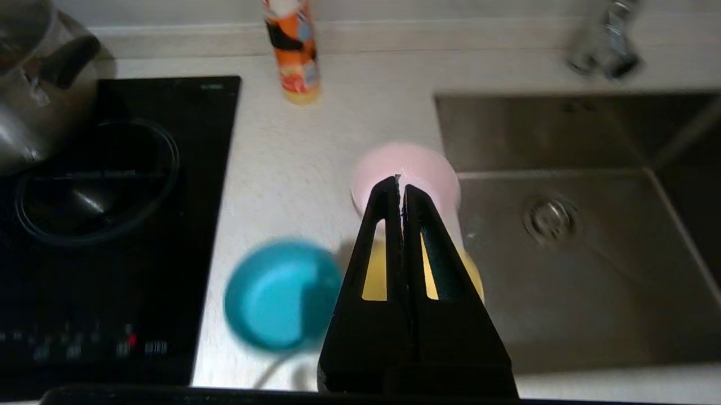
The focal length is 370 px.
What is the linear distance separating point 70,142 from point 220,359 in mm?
354

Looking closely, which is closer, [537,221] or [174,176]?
[174,176]

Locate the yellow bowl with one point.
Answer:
(470, 275)

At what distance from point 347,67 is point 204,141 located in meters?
0.24

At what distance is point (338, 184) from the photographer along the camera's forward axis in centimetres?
45.8

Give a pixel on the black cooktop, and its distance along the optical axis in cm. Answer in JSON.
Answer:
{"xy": [112, 224], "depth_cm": 42.0}

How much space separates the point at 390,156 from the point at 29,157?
0.43 meters

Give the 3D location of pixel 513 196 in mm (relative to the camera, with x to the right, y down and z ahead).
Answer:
(300, -23, 725)

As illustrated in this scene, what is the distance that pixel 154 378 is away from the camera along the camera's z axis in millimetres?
344

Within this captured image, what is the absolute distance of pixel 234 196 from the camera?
0.44 m

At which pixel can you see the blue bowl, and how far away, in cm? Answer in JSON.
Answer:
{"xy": [275, 292], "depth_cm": 38.2}

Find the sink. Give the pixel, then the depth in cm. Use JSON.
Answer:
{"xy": [591, 253], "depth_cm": 66.5}

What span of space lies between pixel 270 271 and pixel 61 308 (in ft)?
0.71

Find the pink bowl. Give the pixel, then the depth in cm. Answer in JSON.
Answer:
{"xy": [406, 168], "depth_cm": 45.6}

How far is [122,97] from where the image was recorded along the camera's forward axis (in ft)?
1.72

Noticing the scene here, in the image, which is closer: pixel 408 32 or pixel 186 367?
pixel 186 367

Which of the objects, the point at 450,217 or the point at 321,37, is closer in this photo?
the point at 450,217

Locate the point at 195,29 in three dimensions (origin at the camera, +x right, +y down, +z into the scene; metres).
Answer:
(-0.265, -0.283, 0.576)

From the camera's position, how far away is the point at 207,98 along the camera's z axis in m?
0.52

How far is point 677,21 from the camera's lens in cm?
57.8

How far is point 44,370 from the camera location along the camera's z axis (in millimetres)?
346

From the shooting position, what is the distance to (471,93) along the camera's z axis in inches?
22.13
